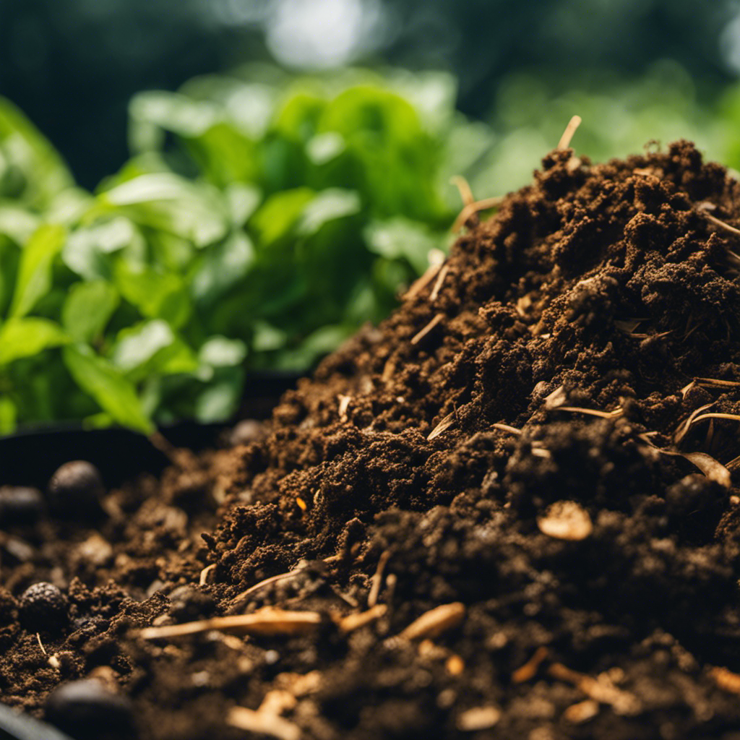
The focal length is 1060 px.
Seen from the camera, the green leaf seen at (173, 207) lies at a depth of 48.9 cm.
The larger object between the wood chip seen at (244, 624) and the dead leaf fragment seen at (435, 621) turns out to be the wood chip.
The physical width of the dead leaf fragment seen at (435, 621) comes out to 0.7 cm.
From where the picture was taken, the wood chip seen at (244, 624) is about 29.0 cm away.
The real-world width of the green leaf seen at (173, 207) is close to 2.6 cm.
